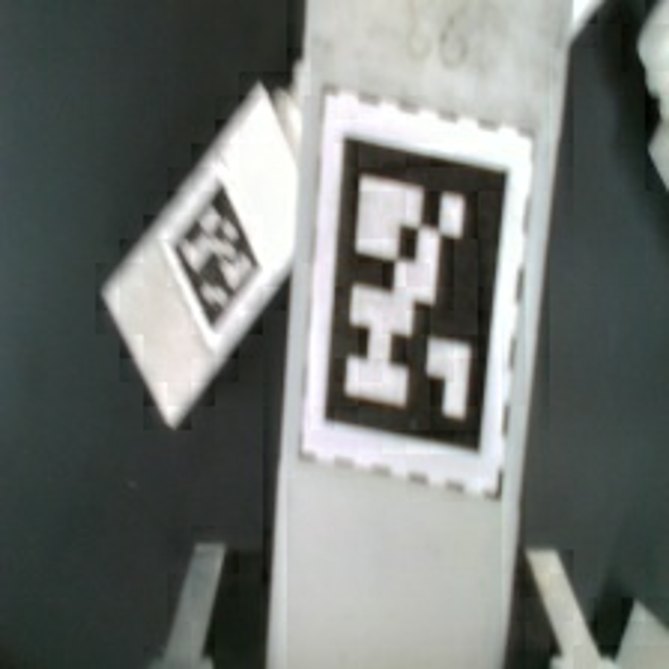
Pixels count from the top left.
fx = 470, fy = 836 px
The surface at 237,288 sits 0.155m from the camera.
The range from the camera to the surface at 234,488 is 0.188m.
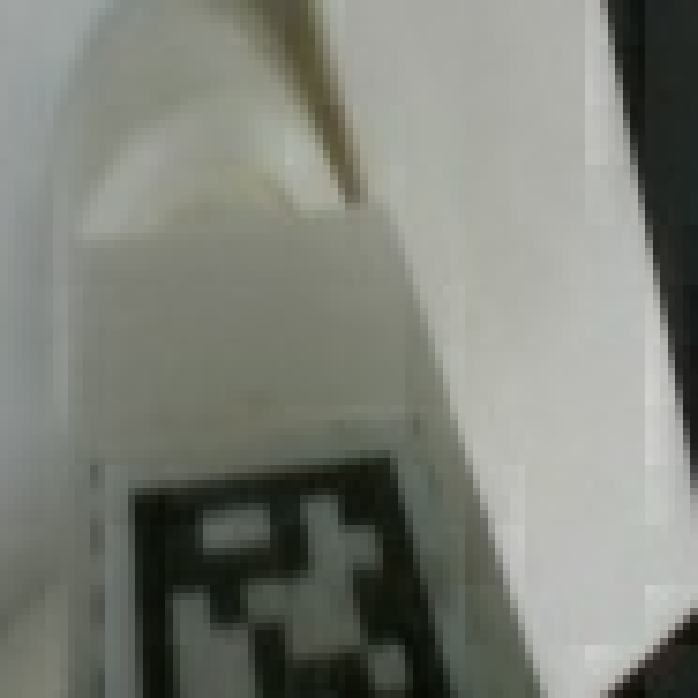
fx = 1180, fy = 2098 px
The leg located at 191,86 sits 0.124m from the camera.
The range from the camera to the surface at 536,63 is 0.127m.
